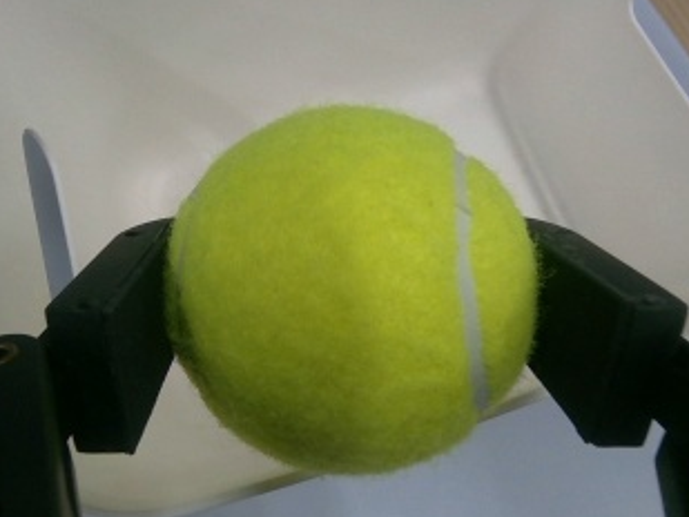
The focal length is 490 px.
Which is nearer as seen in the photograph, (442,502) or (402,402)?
(402,402)

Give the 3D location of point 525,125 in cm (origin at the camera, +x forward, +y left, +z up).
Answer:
(29.4, -10.6, 7.8)

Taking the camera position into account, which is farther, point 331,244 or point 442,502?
point 442,502

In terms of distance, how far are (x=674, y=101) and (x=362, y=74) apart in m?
0.15

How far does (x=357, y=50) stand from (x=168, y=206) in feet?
0.43

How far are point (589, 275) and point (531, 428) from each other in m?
0.20

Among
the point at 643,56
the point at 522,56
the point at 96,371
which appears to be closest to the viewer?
the point at 96,371

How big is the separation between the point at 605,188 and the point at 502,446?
0.14m

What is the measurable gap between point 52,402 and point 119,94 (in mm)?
193

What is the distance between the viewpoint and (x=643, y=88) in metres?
0.23

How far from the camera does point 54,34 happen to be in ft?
0.57

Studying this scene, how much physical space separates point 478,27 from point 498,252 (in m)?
0.24

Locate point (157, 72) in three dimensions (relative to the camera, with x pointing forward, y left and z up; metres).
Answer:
(0.220, 0.088, 0.087)

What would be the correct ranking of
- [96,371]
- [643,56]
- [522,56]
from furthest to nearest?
1. [522,56]
2. [643,56]
3. [96,371]

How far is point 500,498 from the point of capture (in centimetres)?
23.8

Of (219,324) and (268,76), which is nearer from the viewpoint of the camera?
(219,324)

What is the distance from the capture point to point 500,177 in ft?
0.96

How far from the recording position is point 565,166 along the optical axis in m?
0.28

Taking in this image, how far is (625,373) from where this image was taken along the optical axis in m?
0.08

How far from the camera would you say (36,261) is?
13.5 cm

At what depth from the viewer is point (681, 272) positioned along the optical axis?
0.22 metres

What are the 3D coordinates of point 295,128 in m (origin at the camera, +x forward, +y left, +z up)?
(0.081, 0.008, 0.022)

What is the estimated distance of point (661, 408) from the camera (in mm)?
78
